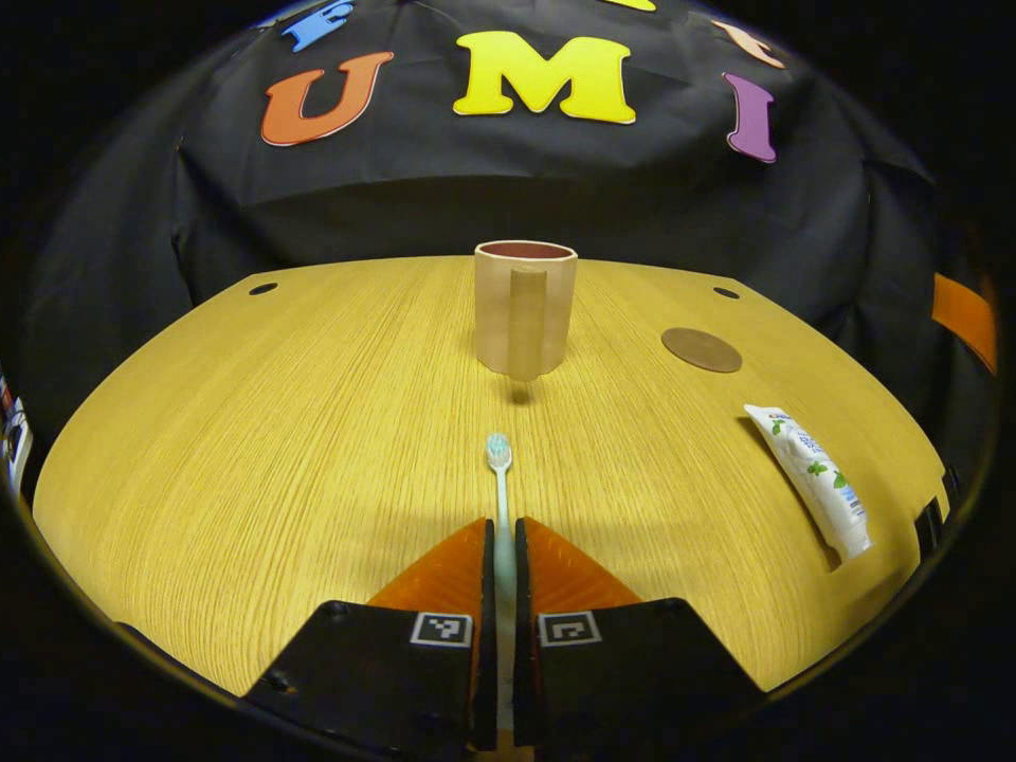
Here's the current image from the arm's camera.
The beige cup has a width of 0.068m.
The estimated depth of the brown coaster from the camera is 0.307m.
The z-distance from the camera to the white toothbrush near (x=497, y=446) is 0.185m.
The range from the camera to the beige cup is 0.189m.
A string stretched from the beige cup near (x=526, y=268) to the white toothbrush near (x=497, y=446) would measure 0.119m.
